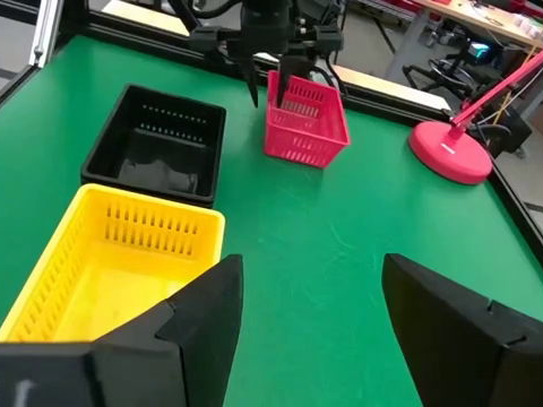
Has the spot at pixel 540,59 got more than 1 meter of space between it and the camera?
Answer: no
